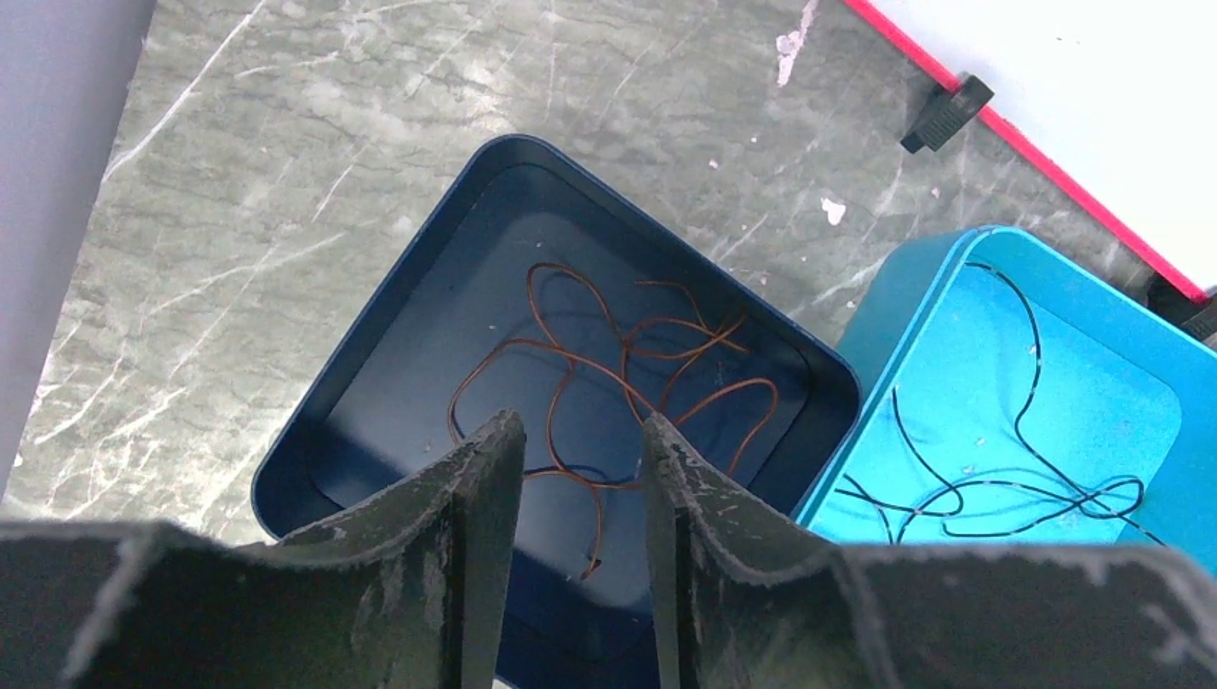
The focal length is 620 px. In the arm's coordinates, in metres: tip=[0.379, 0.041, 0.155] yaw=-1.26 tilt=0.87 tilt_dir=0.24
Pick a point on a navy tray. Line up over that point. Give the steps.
Navy tray: pixel (525, 211)
Going straight down, the gripper lands at: (568, 379)
Offset right in the image ≈ -0.020 m
Offset up in the image ≈ 0.078 m
Image right, in the arm's axes = (cos(yaw), sin(yaw)) = (cos(-1.26), sin(-1.26)) = (0.306, -0.952)
Image up, in the arm's axes = (-sin(yaw), cos(yaw)) = (0.952, 0.306)
Move = offset right · image right + offset up · image up = -0.020 · (0.306, -0.952) + 0.078 · (0.952, 0.306) = (0.068, 0.043) m
Target = tip + move = (0.379, 0.041) + (0.068, 0.043) = (0.447, 0.084) m
Distance to move = √(0.068² + 0.043²) = 0.080 m
Lined up before the move (within 0.02 m)? 0.080 ≥ 0.02, so no
